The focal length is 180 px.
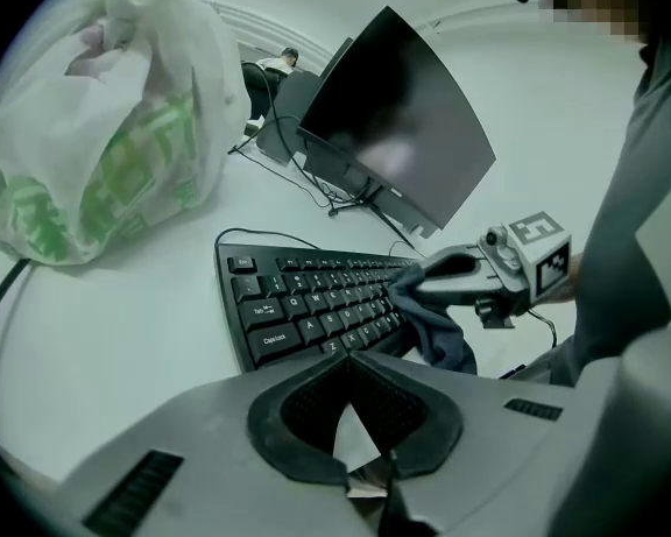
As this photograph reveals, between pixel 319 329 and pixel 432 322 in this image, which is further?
pixel 432 322

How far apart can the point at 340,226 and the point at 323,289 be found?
0.222 meters

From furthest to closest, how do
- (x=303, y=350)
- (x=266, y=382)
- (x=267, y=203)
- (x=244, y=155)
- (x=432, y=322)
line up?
(x=244, y=155)
(x=267, y=203)
(x=432, y=322)
(x=303, y=350)
(x=266, y=382)

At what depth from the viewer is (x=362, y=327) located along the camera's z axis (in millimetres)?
148

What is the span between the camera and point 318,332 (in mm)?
127

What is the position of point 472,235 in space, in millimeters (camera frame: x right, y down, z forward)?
(751, -179, 804)

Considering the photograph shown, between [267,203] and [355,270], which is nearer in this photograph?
[355,270]

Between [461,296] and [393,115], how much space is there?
16.20 inches

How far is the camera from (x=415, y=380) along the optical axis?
0.067 metres

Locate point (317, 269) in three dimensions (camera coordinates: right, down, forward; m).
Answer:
(-0.017, 0.001, 0.161)

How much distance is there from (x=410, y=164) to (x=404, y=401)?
519 millimetres

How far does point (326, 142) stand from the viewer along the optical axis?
1.083ft

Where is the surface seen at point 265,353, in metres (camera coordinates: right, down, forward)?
(-0.048, 0.057, 0.108)

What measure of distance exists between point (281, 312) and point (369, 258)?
15.3 centimetres

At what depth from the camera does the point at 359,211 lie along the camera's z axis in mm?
496

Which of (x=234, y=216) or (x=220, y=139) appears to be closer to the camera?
(x=220, y=139)

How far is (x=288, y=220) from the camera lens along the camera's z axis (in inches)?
9.89

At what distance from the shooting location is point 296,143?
0.410 meters

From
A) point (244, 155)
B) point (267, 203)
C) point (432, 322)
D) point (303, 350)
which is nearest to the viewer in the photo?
point (303, 350)

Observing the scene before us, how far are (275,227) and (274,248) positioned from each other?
8.5 centimetres

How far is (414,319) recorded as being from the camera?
0.181m

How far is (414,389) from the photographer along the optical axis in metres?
0.061

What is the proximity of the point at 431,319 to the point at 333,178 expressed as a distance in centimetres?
49.1
